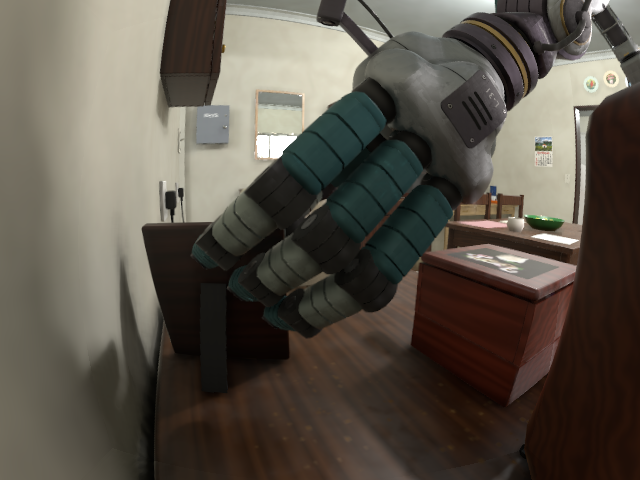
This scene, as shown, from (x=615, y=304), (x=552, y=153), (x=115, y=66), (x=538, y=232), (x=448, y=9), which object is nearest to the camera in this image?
(x=615, y=304)

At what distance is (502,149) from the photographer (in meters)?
3.899

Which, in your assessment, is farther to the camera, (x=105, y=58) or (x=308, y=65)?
(x=308, y=65)

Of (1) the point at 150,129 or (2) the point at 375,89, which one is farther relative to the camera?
(1) the point at 150,129

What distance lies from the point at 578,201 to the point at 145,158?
4415mm

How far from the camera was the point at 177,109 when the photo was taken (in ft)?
3.808

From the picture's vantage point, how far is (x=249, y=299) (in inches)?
8.40

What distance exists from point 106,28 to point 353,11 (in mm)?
3333

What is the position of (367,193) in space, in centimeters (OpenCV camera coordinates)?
(2.5, -2.5, 16.2)

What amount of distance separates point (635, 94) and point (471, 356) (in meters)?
0.244

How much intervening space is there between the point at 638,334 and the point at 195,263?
297 millimetres

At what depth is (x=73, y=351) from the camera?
109mm

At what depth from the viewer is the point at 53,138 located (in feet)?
0.325

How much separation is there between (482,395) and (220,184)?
2819 mm

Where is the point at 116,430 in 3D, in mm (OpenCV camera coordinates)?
(-126, 118, 135)

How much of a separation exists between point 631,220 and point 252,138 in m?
2.977

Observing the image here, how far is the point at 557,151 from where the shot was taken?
3062 mm

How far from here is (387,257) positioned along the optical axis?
0.172 metres

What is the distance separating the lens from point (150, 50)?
0.335 meters

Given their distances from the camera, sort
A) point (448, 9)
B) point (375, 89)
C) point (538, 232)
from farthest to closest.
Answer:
point (448, 9), point (538, 232), point (375, 89)

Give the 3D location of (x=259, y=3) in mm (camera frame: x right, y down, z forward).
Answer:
(-599, -2341, 2379)

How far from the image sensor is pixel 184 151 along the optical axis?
2528 mm

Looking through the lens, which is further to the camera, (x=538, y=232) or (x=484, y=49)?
(x=538, y=232)
